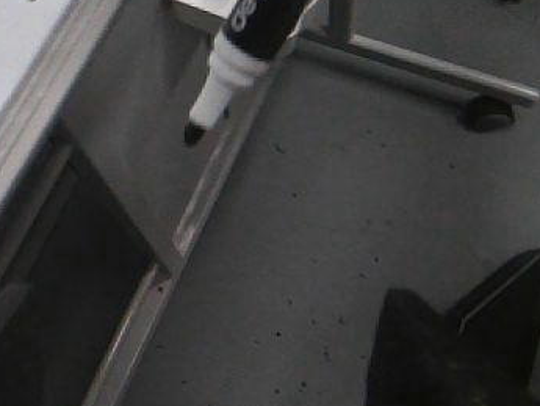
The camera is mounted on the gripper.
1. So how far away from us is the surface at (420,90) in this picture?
approx. 1.176 metres
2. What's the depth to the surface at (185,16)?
approx. 0.463 metres
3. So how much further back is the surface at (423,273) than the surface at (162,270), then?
approx. 0.434 metres
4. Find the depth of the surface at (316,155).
approx. 1.148 metres
